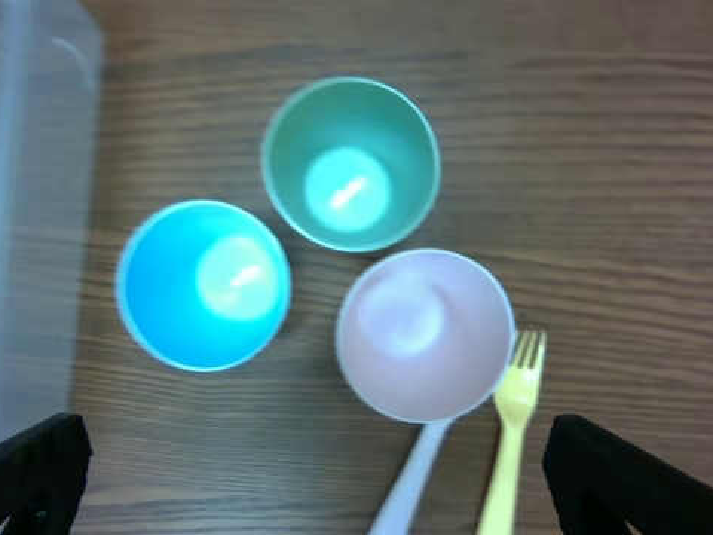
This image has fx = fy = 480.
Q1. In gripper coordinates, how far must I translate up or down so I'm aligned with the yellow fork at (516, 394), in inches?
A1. down: 4.5

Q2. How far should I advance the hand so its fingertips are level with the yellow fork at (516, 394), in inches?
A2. 6.0

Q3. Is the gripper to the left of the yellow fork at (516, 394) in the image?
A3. Yep.

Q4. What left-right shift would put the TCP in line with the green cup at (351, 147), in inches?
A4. right: 0.9

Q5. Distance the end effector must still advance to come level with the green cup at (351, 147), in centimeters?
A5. 22.2

